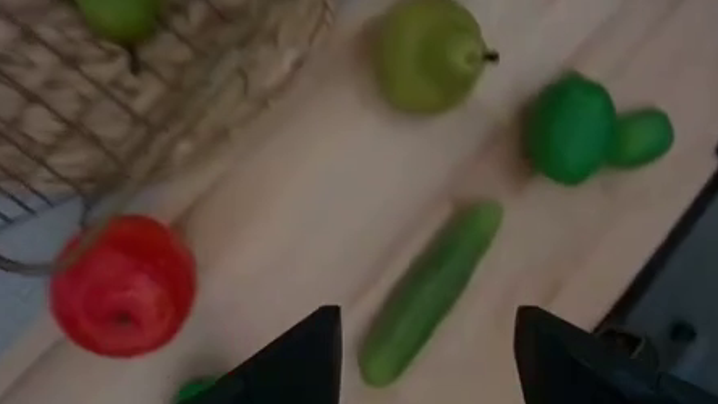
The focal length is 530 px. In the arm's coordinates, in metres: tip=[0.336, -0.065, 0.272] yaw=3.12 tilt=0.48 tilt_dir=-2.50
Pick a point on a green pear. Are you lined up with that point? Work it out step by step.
Green pear: at (432, 55)
Where the gripper would land: (249, 247)
Error right in the picture ≈ 0.105 m
Error up in the picture ≈ 0.124 m
Picture right, in the arm's axes = (cos(yaw), sin(yaw)) = (cos(3.12), sin(3.12)) = (-1.000, 0.022)
Picture up, in the arm's axes = (-sin(yaw), cos(yaw)) = (-0.022, -1.000)
Move = error right × picture right + error up × picture up = 0.105 × (-1.000, 0.022) + 0.124 × (-0.022, -1.000) = (-0.108, -0.122) m
New position = tip + move = (0.336, -0.065) + (-0.108, -0.122) = (0.228, -0.187) m
Length of the move = √((-0.108)² + (-0.122)²) = 0.163 m
Lined up (within 0.02 m)? 0.163 ≥ 0.02, so no
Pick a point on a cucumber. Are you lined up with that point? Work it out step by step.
Cucumber: at (427, 291)
Where the gripper would land: (249, 247)
Error right in the picture ≈ 0.126 m
Error up in the picture ≈ -0.035 m
Picture right, in the arm's axes = (cos(yaw), sin(yaw)) = (cos(3.12), sin(3.12)) = (-1.000, 0.022)
Picture up, in the arm's axes = (-sin(yaw), cos(yaw)) = (-0.022, -1.000)
Move = error right × picture right + error up × picture up = 0.126 × (-1.000, 0.022) + (-0.035) × (-0.022, -1.000) = (-0.125, 0.038) m
New position = tip + move = (0.336, -0.065) + (-0.125, 0.038) = (0.211, -0.027) m
Length of the move = √((-0.125)² + 0.038²) = 0.131 m
Lined up (within 0.02 m)? 0.131 ≥ 0.02, so no
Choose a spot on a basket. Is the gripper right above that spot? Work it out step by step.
Basket: at (12, 105)
Where the gripper would land: (249, 247)
Error right in the picture ≈ -0.137 m
Error up in the picture ≈ 0.088 m
Picture right, in the arm's axes = (cos(yaw), sin(yaw)) = (cos(3.12), sin(3.12)) = (-1.000, 0.022)
Picture up, in the arm's axes = (-sin(yaw), cos(yaw)) = (-0.022, -1.000)
Move = error right × picture right + error up × picture up = -0.137 × (-1.000, 0.022) + 0.088 × (-0.022, -1.000) = (0.135, -0.091) m
New position = tip + move = (0.336, -0.065) + (0.135, -0.091) = (0.471, -0.156) m
Length of the move = √(0.135² + (-0.091)²) = 0.163 m
Lined up (within 0.02 m)? 0.163 ≥ 0.02, so no
